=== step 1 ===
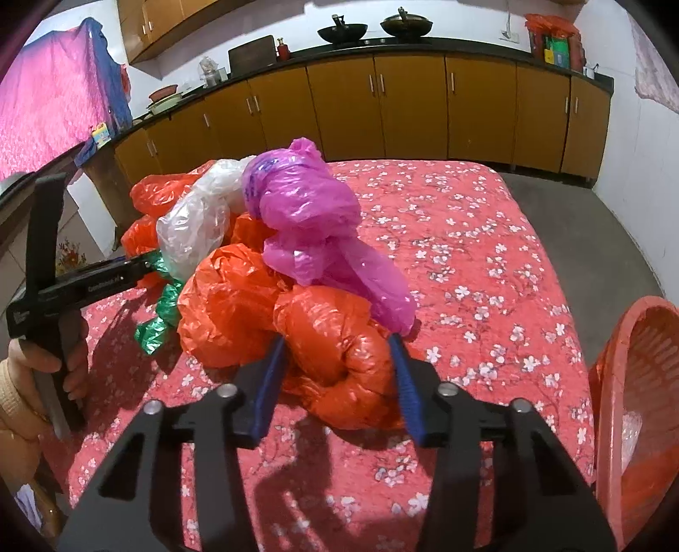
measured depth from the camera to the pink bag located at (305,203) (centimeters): 11
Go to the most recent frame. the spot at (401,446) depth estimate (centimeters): 11
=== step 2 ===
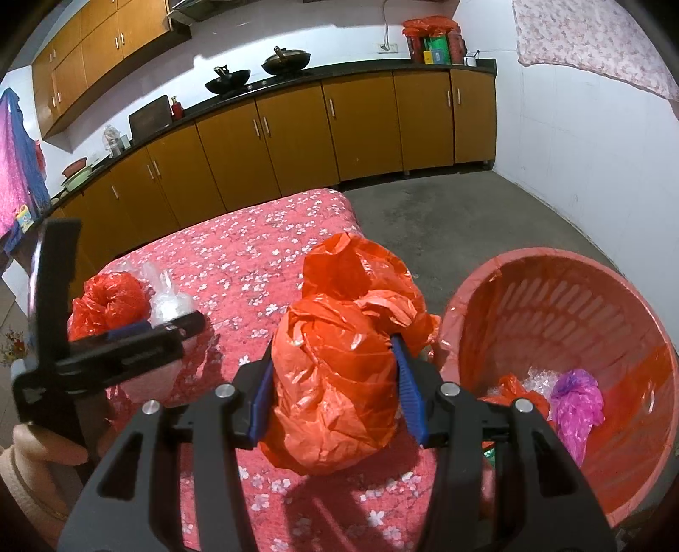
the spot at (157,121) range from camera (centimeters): 141
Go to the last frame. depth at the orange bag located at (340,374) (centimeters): 9
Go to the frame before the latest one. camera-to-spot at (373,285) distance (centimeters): 14
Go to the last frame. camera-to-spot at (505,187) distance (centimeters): 135
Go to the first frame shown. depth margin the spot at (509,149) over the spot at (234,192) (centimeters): 99
